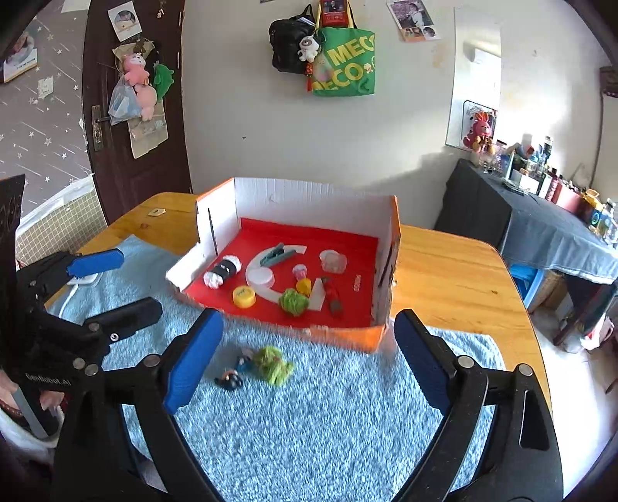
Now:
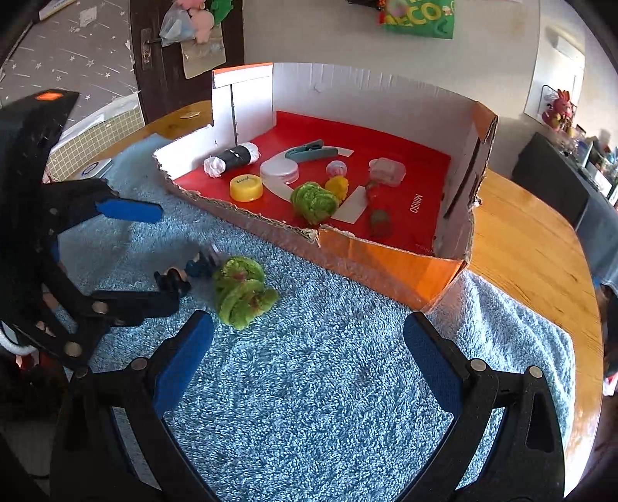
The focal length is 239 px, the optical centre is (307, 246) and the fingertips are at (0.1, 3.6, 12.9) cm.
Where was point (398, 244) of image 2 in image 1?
[350, 320]
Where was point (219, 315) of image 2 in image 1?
[269, 382]
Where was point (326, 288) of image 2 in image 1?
[314, 353]
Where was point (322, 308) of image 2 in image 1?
[316, 364]
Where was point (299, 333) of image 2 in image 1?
[308, 380]
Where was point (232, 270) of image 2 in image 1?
[271, 356]
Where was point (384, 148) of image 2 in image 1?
[327, 241]
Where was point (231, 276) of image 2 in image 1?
[272, 359]
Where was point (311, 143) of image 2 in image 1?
[276, 248]
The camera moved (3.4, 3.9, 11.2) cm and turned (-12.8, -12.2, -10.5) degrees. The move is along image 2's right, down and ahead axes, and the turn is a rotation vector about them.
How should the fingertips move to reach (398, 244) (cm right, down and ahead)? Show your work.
In image 1: (350, 320)
Lens distortion: too large to triangulate
Estimated depth ~ 16.8 cm
Right of the camera ~ 6.7 cm
Down from the camera ~ -0.2 cm
From the fingertips = (right, down, depth) - fingertips = (6.7, -0.2, 16.8) - (0.1, 3.6, 12.9) = (6.6, -3.8, 3.9) cm
Is that point where the fingertips would close? no
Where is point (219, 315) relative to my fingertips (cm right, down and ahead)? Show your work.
In image 1: (269, 382)
Lens distortion: too large to triangulate
Estimated depth ~ 12.0 cm
Right of the camera ~ -4.8 cm
Down from the camera ~ 3.7 cm
From the fingertips = (right, down, depth) - fingertips = (-4.8, 3.7, 12.0) - (0.1, 3.6, 12.9) = (-4.9, 0.1, -0.9) cm
Is that point where the fingertips would close? maybe
